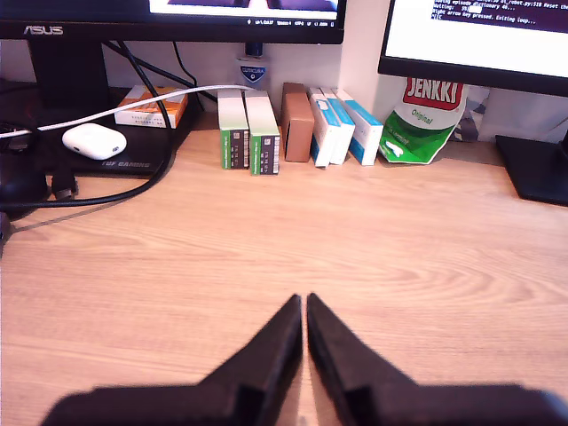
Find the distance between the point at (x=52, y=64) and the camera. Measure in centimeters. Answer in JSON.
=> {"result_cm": 47.7}
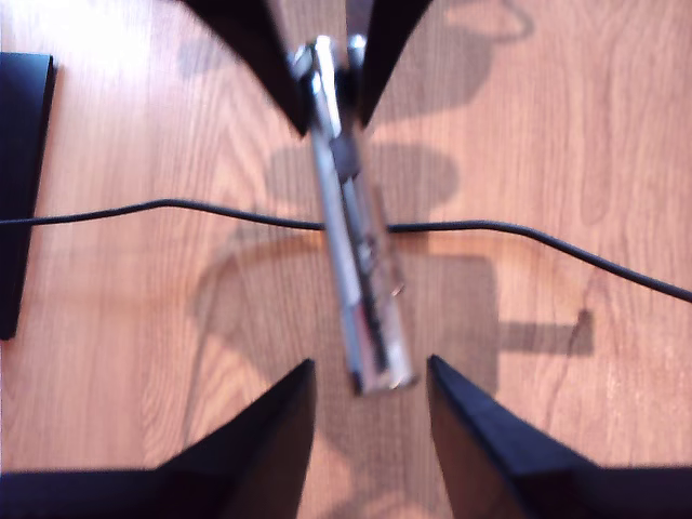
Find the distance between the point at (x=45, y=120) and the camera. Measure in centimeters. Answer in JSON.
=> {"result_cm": 31.5}
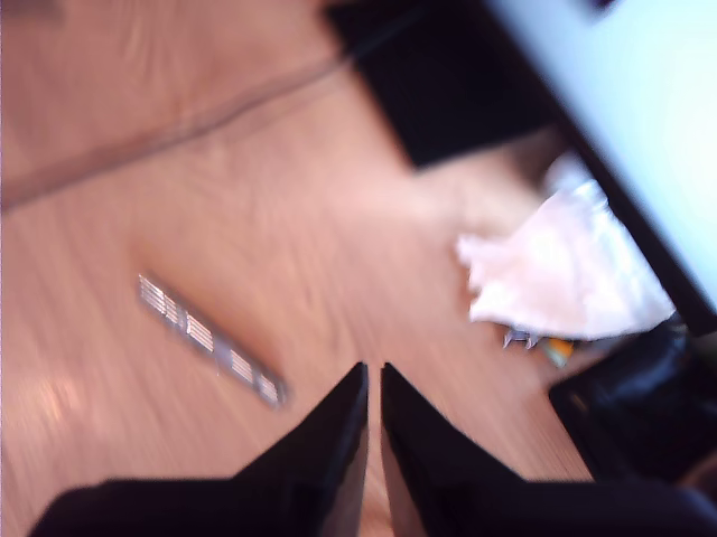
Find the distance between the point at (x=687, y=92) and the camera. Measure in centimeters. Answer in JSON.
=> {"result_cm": 23.3}
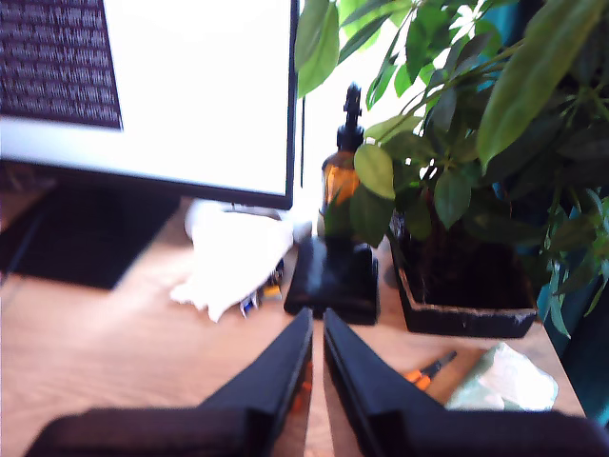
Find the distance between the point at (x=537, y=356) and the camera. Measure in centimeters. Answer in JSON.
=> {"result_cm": 41.8}
